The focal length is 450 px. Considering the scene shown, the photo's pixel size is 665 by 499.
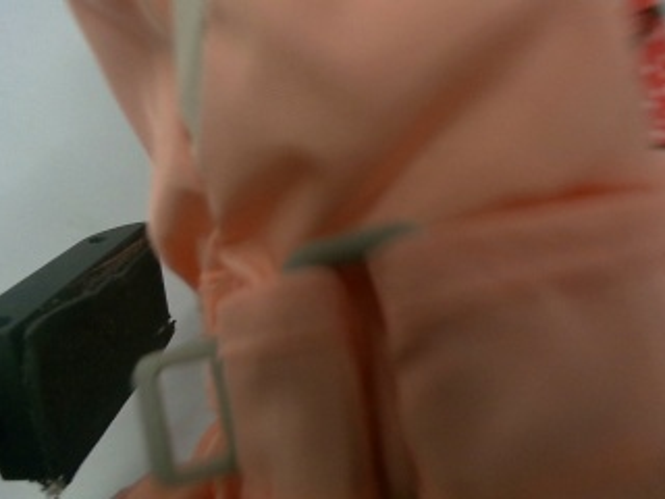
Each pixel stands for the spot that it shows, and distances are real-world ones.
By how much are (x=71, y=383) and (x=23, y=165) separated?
8.6 cm

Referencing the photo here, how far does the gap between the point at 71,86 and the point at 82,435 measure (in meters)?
0.10

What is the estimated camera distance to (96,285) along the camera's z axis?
0.08 meters

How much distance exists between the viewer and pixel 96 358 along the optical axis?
0.08m

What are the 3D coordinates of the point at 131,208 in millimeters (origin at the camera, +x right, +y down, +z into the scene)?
(-55, -11, 128)

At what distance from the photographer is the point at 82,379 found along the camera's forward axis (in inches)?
2.92

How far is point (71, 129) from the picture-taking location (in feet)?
0.43

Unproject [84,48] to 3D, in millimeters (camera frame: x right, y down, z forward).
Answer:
(-73, -59, 137)

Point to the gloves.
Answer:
[497,312]

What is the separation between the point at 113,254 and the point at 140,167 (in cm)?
5.2

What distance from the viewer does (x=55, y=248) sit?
12.6 centimetres

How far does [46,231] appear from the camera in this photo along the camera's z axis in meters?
0.13

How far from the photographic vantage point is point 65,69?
0.14m

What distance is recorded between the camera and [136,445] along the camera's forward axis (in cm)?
10.8
